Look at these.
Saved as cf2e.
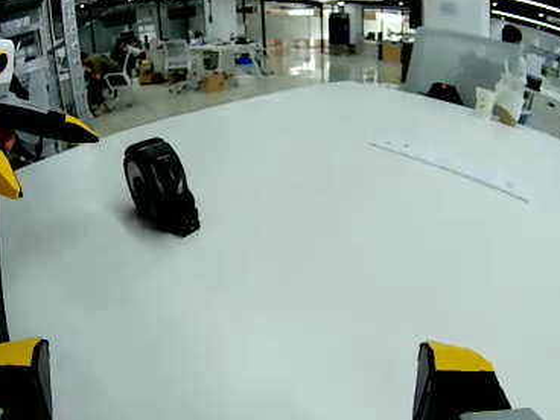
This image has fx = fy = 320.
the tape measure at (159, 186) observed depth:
11.7 in.
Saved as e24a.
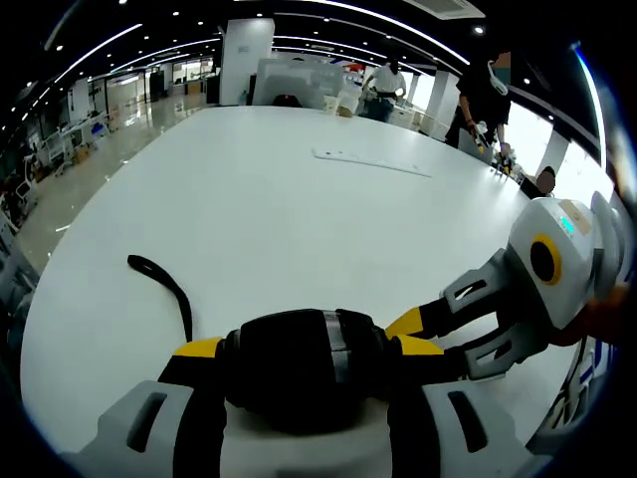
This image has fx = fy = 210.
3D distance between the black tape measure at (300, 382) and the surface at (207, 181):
12.6 in.
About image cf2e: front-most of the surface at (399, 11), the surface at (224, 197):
The surface at (224, 197).
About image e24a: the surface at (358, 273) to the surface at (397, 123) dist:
131.7 in.
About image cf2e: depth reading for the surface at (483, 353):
7.4 in.
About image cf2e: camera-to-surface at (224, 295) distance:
9.7 in.
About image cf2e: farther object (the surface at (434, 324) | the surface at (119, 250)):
The surface at (119, 250).
